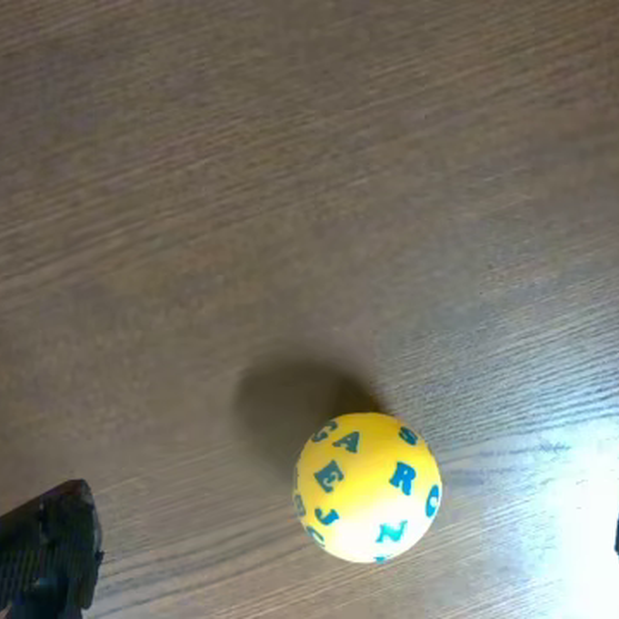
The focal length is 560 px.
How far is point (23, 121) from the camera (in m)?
0.25
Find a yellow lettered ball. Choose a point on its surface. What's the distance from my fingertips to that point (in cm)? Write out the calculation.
Where the fingertips would meet: pixel (363, 512), depth ≈ 9.5 cm
Yellow lettered ball: pixel (367, 482), depth ≈ 22.7 cm
Ahead = object depth - fingertip depth = 22.7 - 9.5 = 13.2 cm
Right of the fingertips ≈ 0.1 cm
Down from the fingertips ≈ 3.6 cm
Distance = √(ahead² + right² + down²) = √(13.2² + 0.1² + 3.6²) = 13.7 cm
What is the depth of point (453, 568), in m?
0.30
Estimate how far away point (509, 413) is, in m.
0.29
